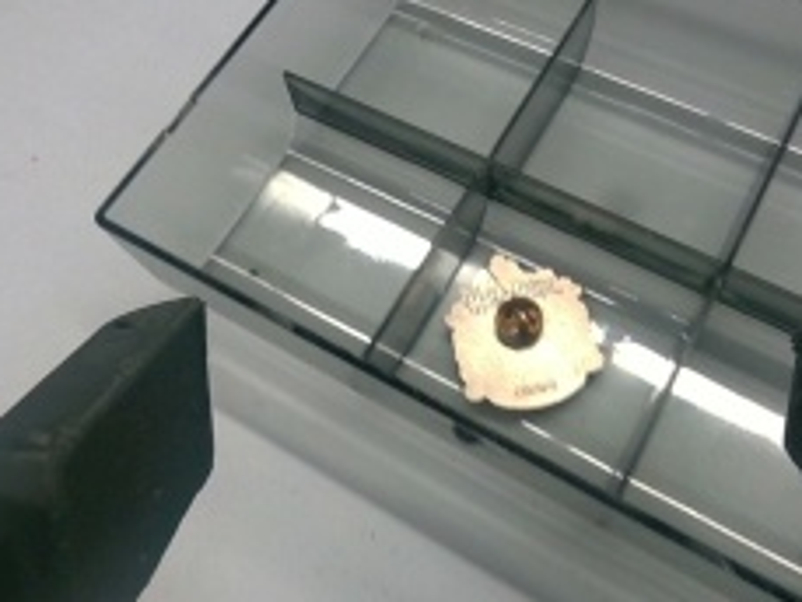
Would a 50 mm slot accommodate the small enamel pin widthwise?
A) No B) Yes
B) Yes
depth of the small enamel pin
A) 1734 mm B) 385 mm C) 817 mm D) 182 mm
D) 182 mm
